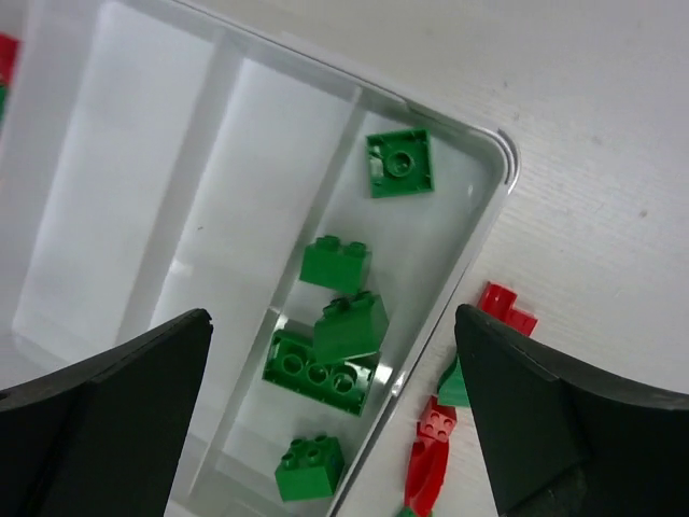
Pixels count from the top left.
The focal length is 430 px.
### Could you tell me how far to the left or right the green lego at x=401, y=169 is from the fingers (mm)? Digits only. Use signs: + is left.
-33

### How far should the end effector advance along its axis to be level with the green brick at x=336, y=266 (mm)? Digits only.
57

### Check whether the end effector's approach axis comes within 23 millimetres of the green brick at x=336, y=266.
no

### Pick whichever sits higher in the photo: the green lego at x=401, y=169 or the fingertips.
the green lego at x=401, y=169

